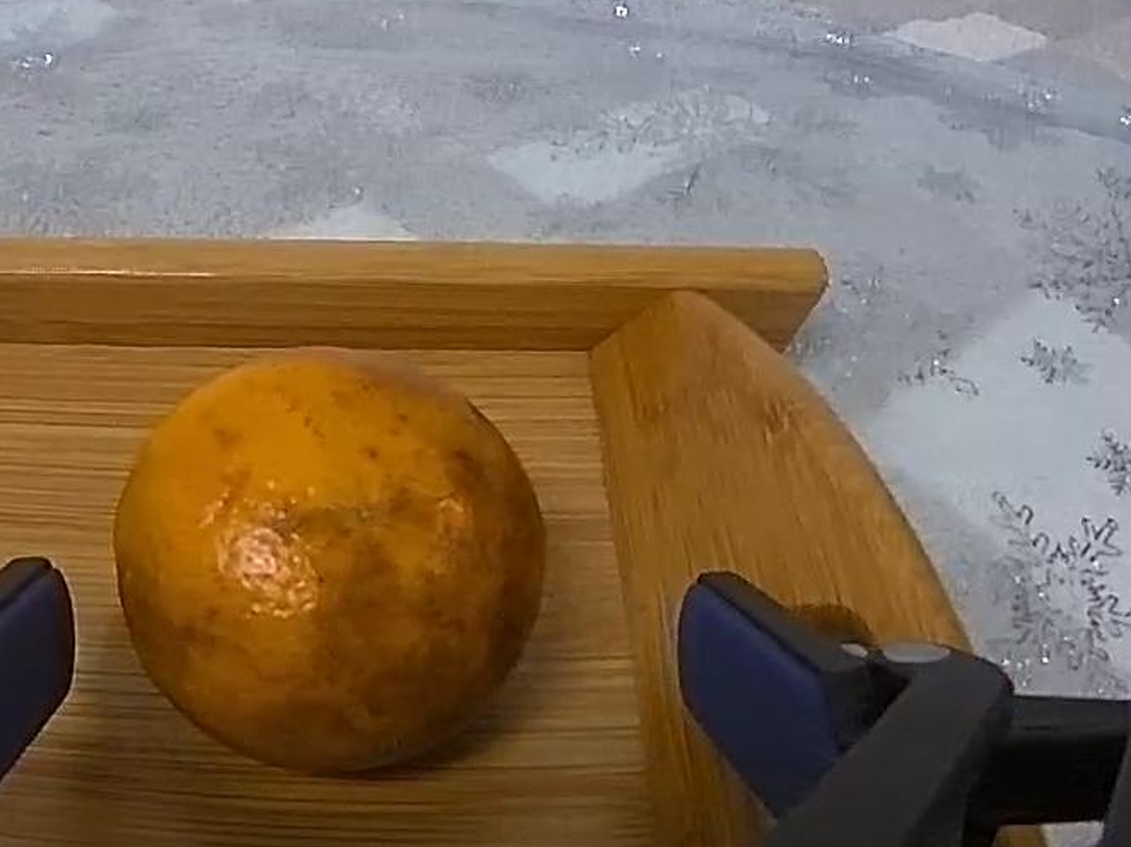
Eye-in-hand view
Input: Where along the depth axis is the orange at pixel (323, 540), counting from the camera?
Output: ~5.4 in.
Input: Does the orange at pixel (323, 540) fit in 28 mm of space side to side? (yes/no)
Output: No.
